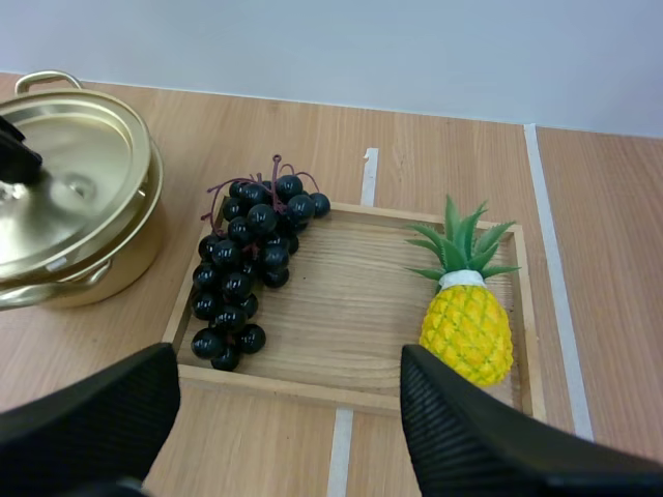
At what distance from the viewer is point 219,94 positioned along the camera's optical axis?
1.456ft

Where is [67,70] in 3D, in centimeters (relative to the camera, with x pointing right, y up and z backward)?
(-30.1, 20.4, -44.5)

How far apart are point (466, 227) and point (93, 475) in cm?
24.9

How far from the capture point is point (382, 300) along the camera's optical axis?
1.026 ft

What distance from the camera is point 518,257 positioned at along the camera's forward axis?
0.316 metres

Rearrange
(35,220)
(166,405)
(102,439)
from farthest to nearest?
(35,220) → (166,405) → (102,439)

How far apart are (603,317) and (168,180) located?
396 mm

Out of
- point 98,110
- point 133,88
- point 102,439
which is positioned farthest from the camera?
point 133,88

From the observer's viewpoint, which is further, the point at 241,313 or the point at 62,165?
the point at 62,165

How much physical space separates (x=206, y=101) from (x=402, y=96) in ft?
0.695

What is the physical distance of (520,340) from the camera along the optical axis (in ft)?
0.950

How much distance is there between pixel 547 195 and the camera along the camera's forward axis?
378 millimetres

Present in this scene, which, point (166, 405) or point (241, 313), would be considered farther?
point (241, 313)

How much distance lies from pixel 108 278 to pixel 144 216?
56 mm

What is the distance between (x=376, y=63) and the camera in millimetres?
390

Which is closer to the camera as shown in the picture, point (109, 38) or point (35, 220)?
point (35, 220)

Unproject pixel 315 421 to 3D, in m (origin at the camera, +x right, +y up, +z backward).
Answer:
(-0.014, -0.117, -0.275)

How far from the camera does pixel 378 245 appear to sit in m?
0.337

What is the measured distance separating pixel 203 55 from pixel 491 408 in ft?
1.425

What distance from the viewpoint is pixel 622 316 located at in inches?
12.49

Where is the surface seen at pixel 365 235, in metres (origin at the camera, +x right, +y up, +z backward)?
(0.025, 0.015, -0.342)

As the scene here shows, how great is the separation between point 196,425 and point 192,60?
35.2cm

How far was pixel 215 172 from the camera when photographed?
38.7cm
